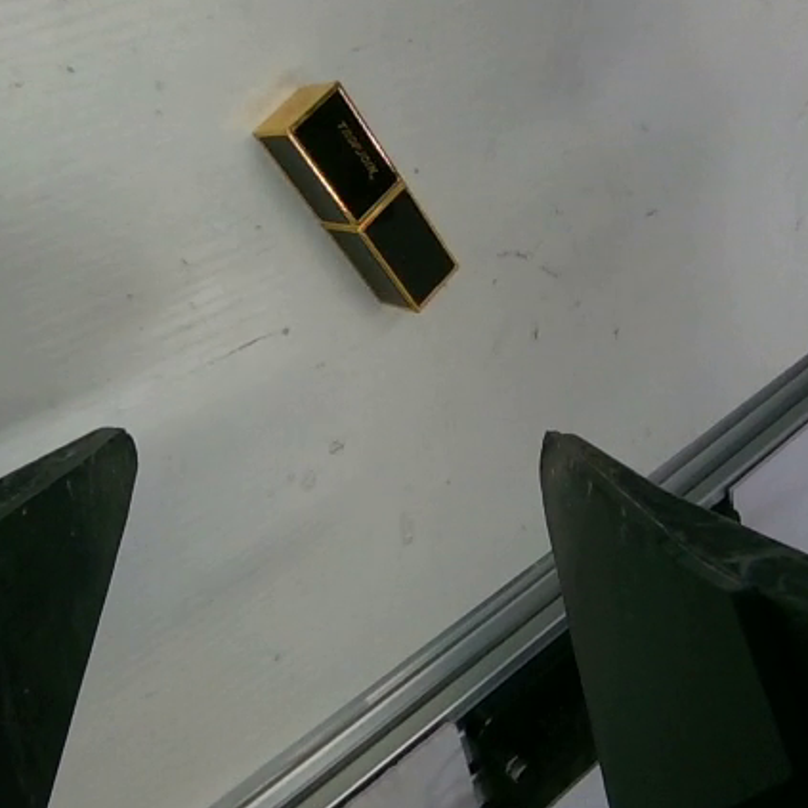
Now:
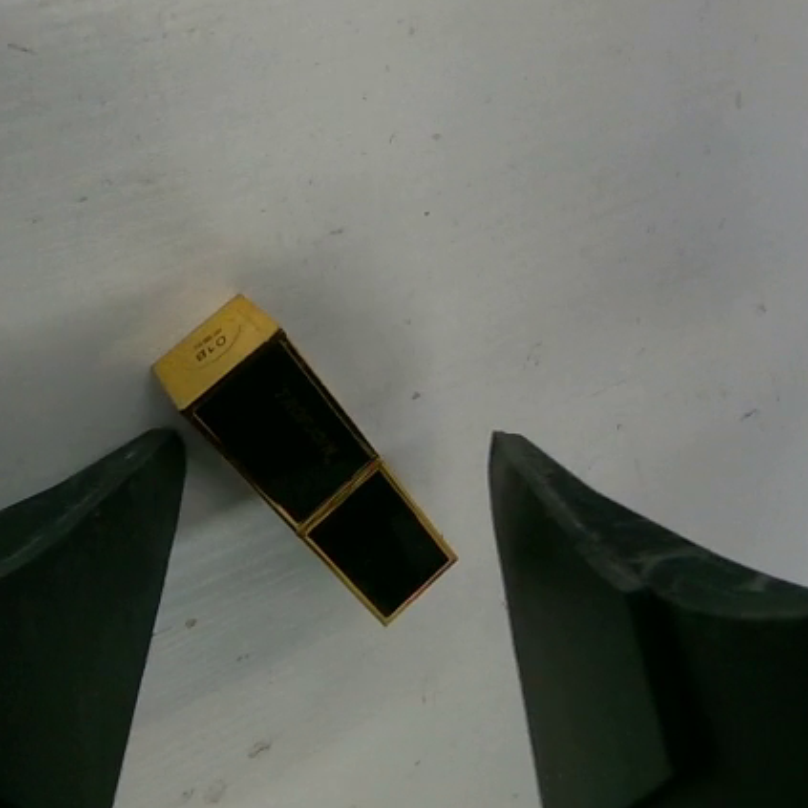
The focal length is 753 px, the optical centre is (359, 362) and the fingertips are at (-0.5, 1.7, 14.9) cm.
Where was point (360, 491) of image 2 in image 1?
[394, 202]
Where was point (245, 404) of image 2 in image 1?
[320, 130]
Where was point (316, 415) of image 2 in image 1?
[362, 143]
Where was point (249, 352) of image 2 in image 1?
[322, 94]
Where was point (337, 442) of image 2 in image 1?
[376, 164]
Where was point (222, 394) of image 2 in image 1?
[308, 121]
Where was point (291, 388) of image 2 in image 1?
[347, 122]
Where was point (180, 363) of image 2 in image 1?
[274, 120]
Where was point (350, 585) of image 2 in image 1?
[392, 274]
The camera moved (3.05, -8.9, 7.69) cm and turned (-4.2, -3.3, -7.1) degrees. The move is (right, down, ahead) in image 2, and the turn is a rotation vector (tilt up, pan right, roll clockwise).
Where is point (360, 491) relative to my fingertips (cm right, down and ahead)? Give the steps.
Match in image 1: (394, 202)
Lens distortion: small
With the camera's turn undone = (394, 202) rotated by (4.2, 3.3, 7.1) degrees = (462, 151)
Parallax in y = 151 − 491 = -340 px
Pixels from centre = 151 − 362 = -211 px
Depth = (focal length × move down − pixels from centre × move ahead) / parallax = (753 × (-8.9) − (-211) × 7.69) / (-340) = (-6701.7 − (-1622.59)) / (-340) = -5079.11 / (-340) = 14.9 cm
Right of the camera = (x − centre x) × depth / focal length = (360 − 359) × 14.9 / 753 = 0.0 cm
Down from the camera = (y − centre y) × depth / focal length = (491 − 362) × 14.9 / 753 = 2.6 cm
Offset = (right, down, depth) − fingertips = (0.0, 2.6, 14.9) − (-0.5, 1.7, 14.9) = (0.5, 0.9, 0.0) cm
Between the fingers? yes
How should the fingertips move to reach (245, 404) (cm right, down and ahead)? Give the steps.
Match in image 1: (320, 130)
Lens distortion: small
With the camera's turn undone = (320, 130) rotated by (4.2, 3.3, 7.1) degrees = (396, 68)
Parallax in y = 68 − 404 = -336 px
Pixels from centre = 68 − 362 = -294 px
Depth = (focal length × move down − pixels from centre × move ahead) / parallax = (753 × (-8.9) − (-294) × 7.69) / (-336) = (-6701.7 − (-2260.86)) / (-336) = -4440.84 / (-336) = 13.2 cm
Right of the camera = (x − centre x) × depth / focal length = (245 − 359) × 13.2 / 753 = -2.0 cm
Down from the camera = (y − centre y) × depth / focal length = (404 − 362) × 13.2 / 753 = 0.7 cm
Offset = (right, down, depth) − fingertips = (-2.0, 0.7, 13.2) − (-0.5, 1.7, 14.9) = (-1.5, -1.0, -1.7) cm
Between the fingers? no
